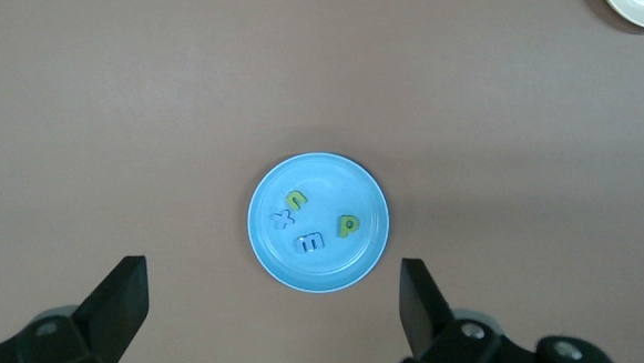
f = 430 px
0.37 meters wide hole, the sky blue plate pass or not
Reply YES or NO. -> YES
What's the z-distance of the sky blue plate from the camera? -> 0.627 meters
